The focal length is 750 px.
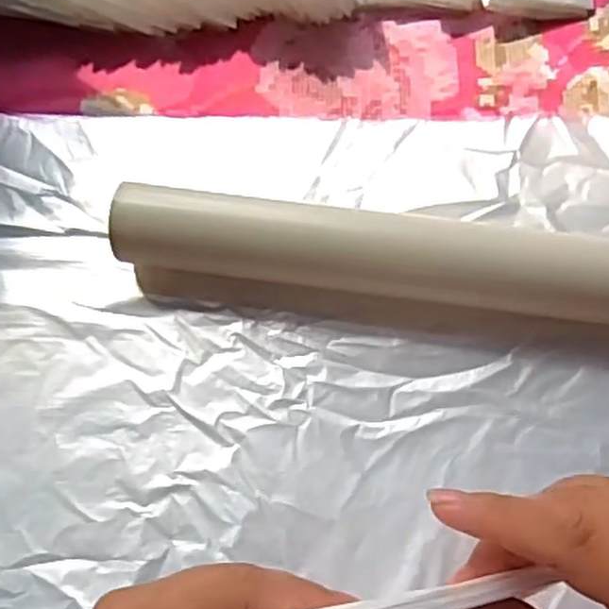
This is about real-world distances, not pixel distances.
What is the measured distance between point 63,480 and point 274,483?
100mm

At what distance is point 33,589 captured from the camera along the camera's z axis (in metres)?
0.338

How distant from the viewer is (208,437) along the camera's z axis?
1.166ft

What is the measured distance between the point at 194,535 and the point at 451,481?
122 millimetres

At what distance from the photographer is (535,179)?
39.0 centimetres

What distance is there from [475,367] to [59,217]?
0.228m

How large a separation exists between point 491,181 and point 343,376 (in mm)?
129

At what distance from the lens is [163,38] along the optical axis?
17.56 inches

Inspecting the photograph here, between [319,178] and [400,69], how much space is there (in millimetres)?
85

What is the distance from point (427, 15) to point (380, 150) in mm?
92

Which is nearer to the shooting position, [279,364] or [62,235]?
[279,364]

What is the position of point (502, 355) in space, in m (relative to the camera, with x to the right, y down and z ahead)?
(0.097, 0.026, 0.358)

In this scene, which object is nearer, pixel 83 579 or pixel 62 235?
pixel 83 579

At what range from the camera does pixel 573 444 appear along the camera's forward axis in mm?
340

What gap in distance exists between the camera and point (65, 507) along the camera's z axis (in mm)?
351

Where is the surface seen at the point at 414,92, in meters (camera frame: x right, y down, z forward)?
(0.062, -0.112, 0.421)

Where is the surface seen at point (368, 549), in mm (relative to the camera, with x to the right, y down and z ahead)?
(30, 114, 334)

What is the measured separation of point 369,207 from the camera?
38.8 cm

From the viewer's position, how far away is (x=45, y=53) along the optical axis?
449 millimetres

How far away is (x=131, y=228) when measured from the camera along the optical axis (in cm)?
36.4
